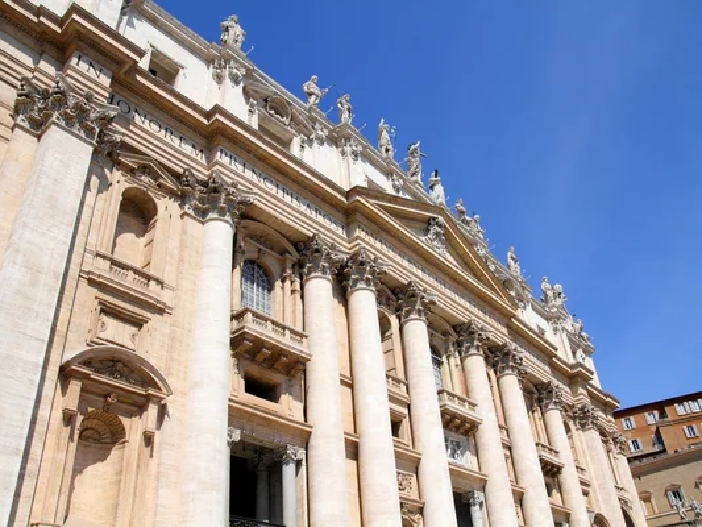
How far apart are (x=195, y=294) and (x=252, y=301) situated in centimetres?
286

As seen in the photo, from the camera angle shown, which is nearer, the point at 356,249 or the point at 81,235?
the point at 81,235

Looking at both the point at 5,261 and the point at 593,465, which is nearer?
the point at 5,261

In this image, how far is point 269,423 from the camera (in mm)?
18816

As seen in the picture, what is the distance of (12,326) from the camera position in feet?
44.9

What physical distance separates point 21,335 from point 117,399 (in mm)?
2783

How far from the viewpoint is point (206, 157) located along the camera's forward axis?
21.4 meters

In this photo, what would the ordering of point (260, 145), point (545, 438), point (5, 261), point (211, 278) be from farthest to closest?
1. point (545, 438)
2. point (260, 145)
3. point (211, 278)
4. point (5, 261)

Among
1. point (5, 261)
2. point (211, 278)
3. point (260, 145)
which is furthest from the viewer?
point (260, 145)

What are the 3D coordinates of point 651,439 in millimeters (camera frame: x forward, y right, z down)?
(64378, 26864, 15731)

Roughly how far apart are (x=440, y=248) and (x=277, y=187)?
892 centimetres

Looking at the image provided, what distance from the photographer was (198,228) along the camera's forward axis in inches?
785

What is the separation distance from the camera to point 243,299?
21.0 meters

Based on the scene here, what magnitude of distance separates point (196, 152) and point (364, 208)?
662cm

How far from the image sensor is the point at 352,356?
22690 mm

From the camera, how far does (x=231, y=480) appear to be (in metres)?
19.6

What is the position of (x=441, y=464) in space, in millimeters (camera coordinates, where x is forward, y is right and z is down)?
(22761, 2885, 6379)

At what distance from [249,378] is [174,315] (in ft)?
10.0

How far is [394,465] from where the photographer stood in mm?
20754

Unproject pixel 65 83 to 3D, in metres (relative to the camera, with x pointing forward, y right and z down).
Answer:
(17.30, -6.95, -4.37)

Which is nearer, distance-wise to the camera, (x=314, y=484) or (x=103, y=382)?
(x=103, y=382)

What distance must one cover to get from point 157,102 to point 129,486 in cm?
1080

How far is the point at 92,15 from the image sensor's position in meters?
18.7
